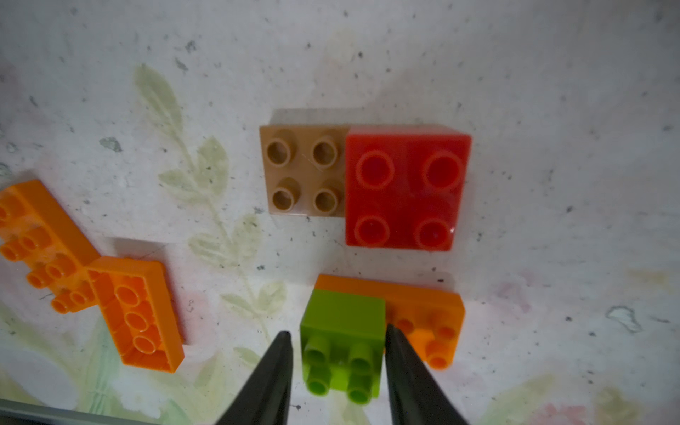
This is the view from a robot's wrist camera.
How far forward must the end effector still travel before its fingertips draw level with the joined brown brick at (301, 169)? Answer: 2.0 centimeters
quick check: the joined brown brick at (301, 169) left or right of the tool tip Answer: Left
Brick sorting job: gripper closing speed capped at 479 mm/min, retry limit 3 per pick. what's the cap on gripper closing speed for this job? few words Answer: 479 mm/min
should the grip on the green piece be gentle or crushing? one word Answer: Gentle
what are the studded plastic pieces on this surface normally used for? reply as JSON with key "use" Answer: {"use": "snapping together to build toy models"}
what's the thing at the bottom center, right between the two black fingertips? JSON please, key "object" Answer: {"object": "green toy building brick"}
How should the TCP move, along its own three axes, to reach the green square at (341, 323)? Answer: Right by 0.1 centimeters; up by 1.0 centimeters; forward by 0.1 centimeters
